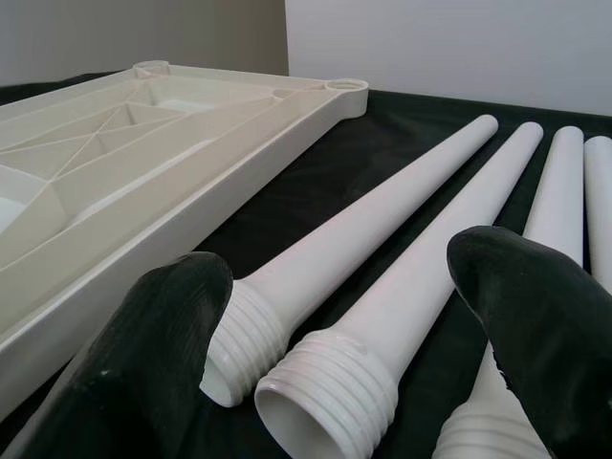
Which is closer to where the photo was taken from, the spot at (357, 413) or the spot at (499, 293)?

The spot at (499, 293)

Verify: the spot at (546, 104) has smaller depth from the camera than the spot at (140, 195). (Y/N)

N

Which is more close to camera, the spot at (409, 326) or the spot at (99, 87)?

The spot at (409, 326)

